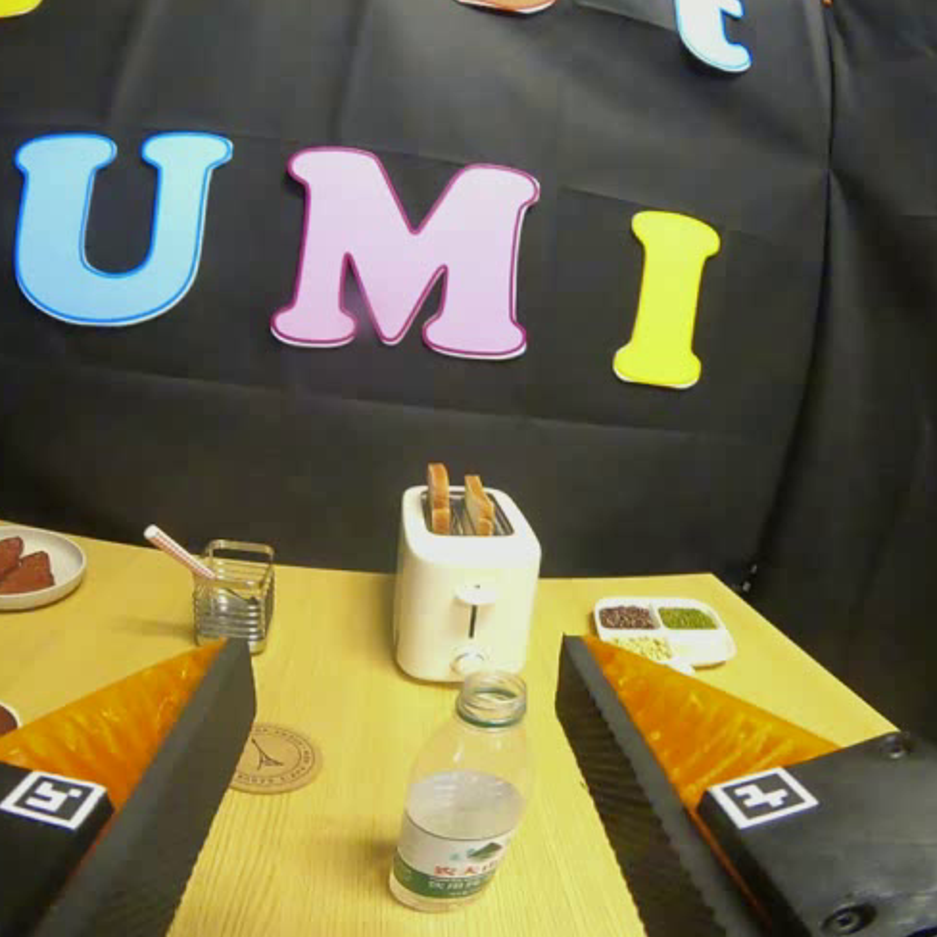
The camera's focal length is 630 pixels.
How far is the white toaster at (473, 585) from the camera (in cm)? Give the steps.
Actual span ≈ 11.8 cm
Edge pixels: (397, 581), (535, 590)
Apparent span = √((535 - 397)² + (590 - 581)²) = 138 px
Distance = focal length × actual span / apparent span = 630 × 11.8 / 138 = 53.9 cm
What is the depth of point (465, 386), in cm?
80.9
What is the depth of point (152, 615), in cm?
58.1
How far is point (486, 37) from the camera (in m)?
0.771
